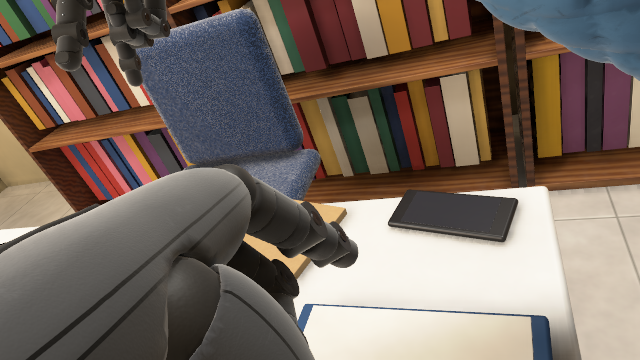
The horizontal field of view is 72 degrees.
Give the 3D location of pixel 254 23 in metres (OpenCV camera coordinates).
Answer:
(-0.178, -0.426, 1.194)

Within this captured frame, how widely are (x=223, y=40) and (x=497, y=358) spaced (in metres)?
1.074

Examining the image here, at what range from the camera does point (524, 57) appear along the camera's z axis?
4.644 ft

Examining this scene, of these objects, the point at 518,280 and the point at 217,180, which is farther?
the point at 518,280

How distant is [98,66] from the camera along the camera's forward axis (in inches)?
82.08

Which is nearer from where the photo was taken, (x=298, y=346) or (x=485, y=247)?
(x=298, y=346)

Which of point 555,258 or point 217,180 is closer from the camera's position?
point 217,180

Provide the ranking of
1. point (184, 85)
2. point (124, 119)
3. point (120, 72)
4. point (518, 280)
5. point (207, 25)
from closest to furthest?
point (518, 280), point (207, 25), point (184, 85), point (120, 72), point (124, 119)

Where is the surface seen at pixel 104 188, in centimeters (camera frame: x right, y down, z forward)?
(-130.6, 5.2, 266.0)

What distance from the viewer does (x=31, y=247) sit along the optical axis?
0.072m

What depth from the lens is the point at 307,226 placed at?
0.548ft

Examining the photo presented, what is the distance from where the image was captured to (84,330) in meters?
0.061

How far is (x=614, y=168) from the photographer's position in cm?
162.8

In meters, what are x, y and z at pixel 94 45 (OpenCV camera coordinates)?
(-1.047, -0.624, 2.037)

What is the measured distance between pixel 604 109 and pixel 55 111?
2558 millimetres

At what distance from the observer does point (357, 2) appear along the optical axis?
1.561 meters

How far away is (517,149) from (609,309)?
2.888 feet

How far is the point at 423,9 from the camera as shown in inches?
59.93

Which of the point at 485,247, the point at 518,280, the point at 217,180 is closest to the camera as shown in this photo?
the point at 217,180

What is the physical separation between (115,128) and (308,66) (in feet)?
3.562

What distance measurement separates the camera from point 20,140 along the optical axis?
237.5 cm

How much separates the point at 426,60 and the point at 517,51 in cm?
32.4

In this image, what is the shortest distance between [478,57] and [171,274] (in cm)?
159.0
